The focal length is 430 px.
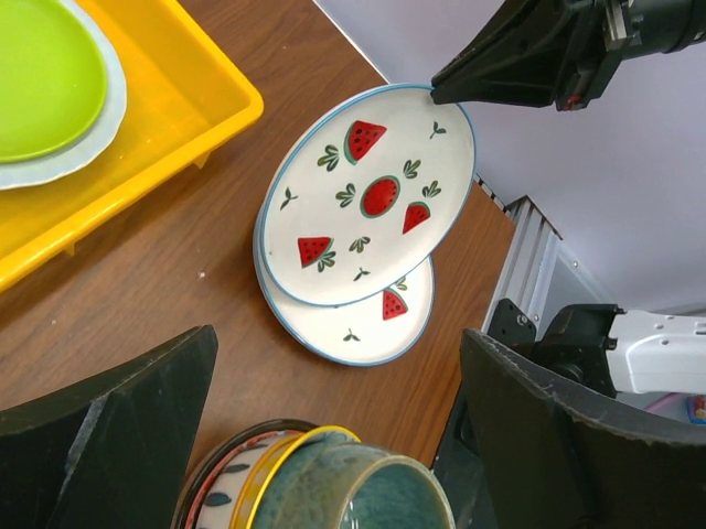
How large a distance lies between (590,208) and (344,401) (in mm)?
484

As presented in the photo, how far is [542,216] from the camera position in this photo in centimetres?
68.3

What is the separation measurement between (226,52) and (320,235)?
0.765ft

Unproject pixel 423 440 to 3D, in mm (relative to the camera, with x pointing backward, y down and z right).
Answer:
(-427, 172, 63)

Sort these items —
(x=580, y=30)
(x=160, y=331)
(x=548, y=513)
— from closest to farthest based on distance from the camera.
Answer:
(x=548, y=513) < (x=580, y=30) < (x=160, y=331)

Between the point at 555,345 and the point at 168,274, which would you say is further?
the point at 555,345

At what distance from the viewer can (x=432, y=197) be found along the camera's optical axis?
391 millimetres

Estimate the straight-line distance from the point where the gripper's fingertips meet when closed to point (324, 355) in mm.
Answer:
229

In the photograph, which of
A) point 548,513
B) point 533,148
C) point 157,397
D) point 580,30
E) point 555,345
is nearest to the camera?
point 548,513

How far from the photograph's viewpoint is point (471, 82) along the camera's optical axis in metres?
0.285

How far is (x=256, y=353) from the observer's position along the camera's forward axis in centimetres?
35.8

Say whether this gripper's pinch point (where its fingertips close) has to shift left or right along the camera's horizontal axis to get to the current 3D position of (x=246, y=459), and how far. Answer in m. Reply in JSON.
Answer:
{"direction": "left", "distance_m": 0.056}

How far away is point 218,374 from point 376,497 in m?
0.150

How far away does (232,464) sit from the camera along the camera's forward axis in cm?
24.6

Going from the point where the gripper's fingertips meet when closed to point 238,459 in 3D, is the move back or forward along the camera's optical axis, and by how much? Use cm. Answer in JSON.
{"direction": "forward", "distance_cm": 10.0}

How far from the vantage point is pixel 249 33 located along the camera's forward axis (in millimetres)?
459

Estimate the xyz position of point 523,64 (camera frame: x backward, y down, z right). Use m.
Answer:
(-0.261, -0.125, 0.100)

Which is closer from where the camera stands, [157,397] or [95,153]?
[157,397]

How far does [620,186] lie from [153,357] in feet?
2.137

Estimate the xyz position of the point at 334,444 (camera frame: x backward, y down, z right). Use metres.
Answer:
(-0.241, 0.100, -0.014)

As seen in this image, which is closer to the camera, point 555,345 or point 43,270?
point 43,270

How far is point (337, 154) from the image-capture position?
306mm

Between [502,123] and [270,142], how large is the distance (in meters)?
0.346

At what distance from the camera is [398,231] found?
0.403 meters

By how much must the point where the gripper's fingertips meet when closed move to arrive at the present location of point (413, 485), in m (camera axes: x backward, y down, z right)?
(-0.100, 0.102, 0.039)

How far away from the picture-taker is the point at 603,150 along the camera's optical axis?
0.569 m

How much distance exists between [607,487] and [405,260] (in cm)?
36.2
